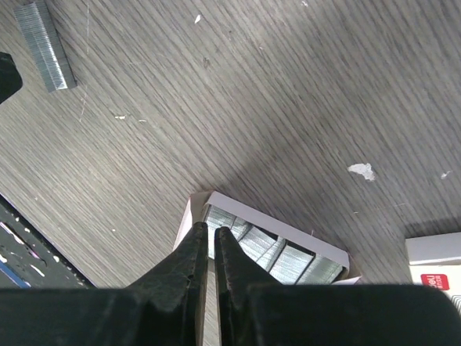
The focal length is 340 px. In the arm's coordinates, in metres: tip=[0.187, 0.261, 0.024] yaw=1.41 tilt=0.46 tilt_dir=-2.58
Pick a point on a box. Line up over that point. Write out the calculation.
Box: at (459, 261)
Spot straight below the gripper: (220, 212)
Gap right in the picture: about 0.094 m
Gap up in the picture: about 0.010 m (as if seen from straight overhead; perspective puts the point's pixel below the landing spot)
Picture right, in the arm's axes = (cos(yaw), sin(yaw)) = (cos(1.41), sin(1.41)) = (0.160, 0.987)
Picture up, in the arm's axes = (-sin(yaw), cos(yaw)) = (-0.987, 0.160)
Move = gap right * picture right + gap up * picture up = 0.094 * (0.160, 0.987) + 0.010 * (-0.987, 0.160) = (0.005, 0.094) m
New position = tip + move = (0.187, 0.261) + (0.005, 0.094) = (0.192, 0.355) m
Distance to move = sqrt(0.005^2 + 0.094^2) = 0.094 m
Lined up to begin with (within 0.02 m)? 0.094 >= 0.02, so no
